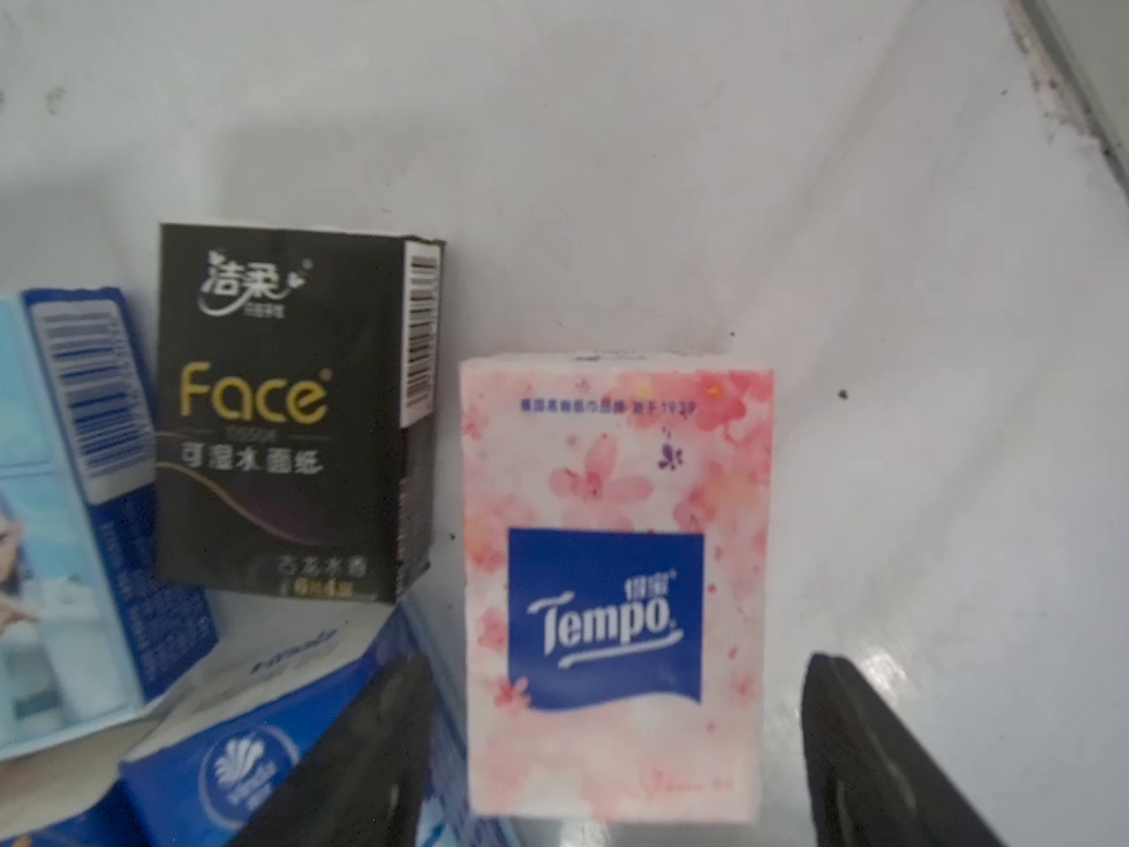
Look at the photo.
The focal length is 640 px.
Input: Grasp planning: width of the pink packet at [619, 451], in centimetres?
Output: ~4.7 cm
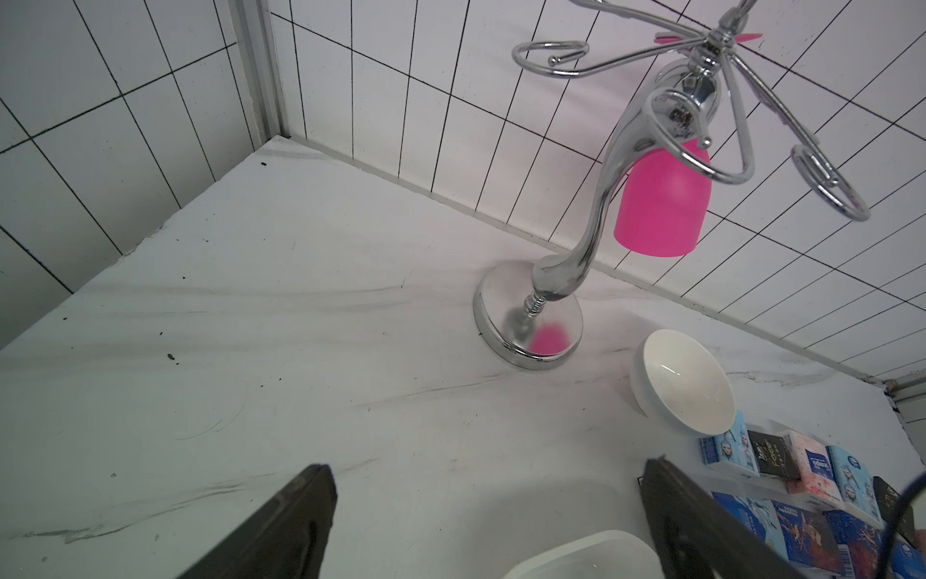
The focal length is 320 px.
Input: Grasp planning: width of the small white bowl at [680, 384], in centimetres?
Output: ~12.3 cm
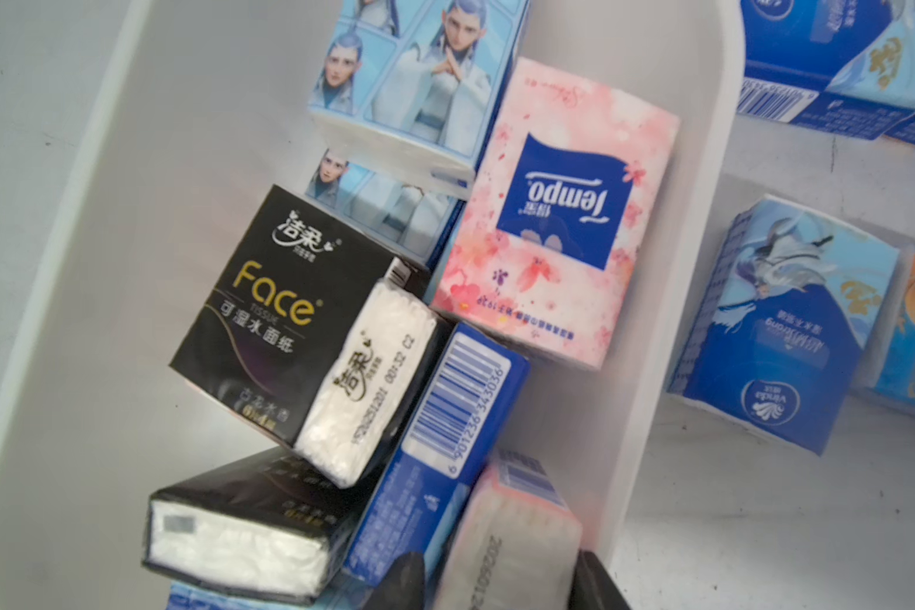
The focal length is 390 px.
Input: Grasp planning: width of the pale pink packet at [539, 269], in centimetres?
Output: ~5.0 cm
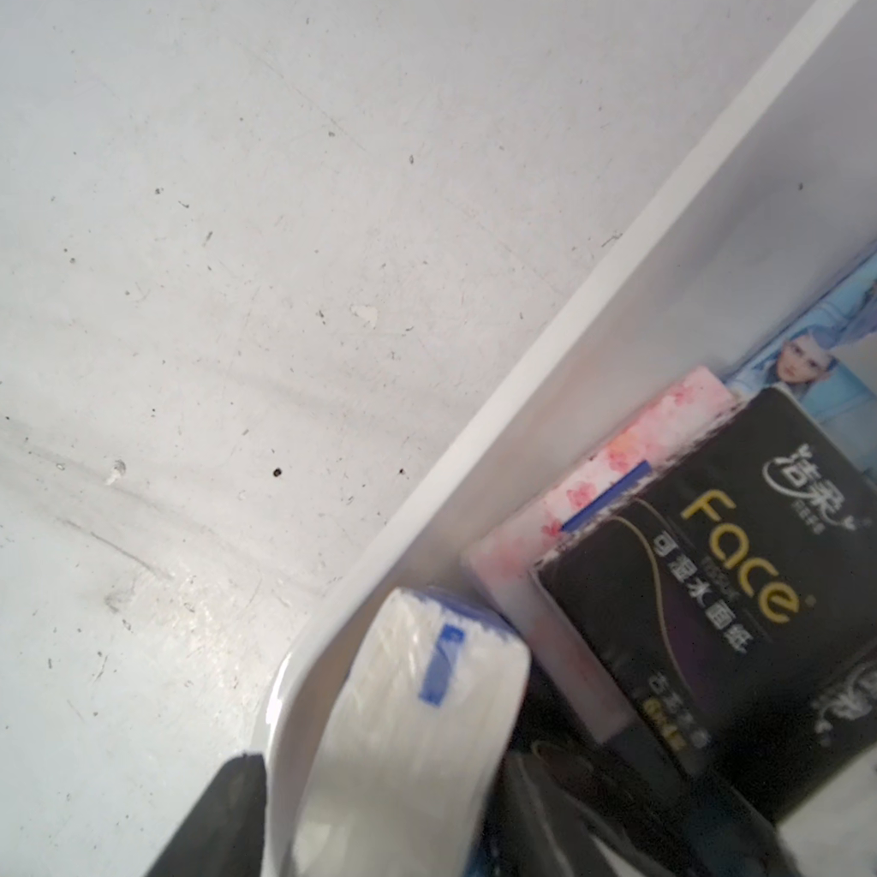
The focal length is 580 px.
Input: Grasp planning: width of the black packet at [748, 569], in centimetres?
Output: ~6.1 cm
